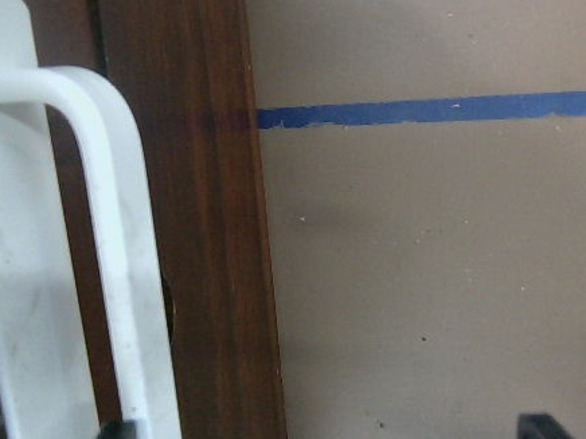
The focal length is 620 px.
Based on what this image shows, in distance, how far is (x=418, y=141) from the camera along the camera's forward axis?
0.270 metres

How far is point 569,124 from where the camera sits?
0.248 m

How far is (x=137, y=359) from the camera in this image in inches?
5.53

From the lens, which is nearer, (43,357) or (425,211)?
(43,357)

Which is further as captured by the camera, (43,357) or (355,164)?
(355,164)

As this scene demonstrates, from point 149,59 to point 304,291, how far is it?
146 millimetres

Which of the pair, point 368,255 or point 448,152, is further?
point 368,255

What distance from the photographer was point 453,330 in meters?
0.286

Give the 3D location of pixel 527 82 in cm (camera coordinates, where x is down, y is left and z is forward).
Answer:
(-5.5, -9.4, 24.9)

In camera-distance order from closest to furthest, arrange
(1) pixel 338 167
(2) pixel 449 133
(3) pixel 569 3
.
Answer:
(3) pixel 569 3 < (2) pixel 449 133 < (1) pixel 338 167

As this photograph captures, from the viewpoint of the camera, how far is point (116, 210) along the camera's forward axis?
0.134 m

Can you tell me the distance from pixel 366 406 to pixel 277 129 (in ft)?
0.469

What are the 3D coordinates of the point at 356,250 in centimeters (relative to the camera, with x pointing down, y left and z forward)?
(1.4, -3.0, 29.2)

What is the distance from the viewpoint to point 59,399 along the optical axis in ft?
0.517

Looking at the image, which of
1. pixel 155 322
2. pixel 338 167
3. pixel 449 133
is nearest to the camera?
pixel 155 322

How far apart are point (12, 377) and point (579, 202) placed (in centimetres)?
21.7

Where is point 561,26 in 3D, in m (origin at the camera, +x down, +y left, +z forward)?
(-0.075, -0.104, 0.240)

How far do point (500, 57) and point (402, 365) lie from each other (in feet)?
0.483

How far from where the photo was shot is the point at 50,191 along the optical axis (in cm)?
15.4

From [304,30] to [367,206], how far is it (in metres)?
0.084

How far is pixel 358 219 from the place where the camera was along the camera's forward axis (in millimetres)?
288

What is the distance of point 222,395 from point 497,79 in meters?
0.171

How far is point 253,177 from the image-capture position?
0.932ft
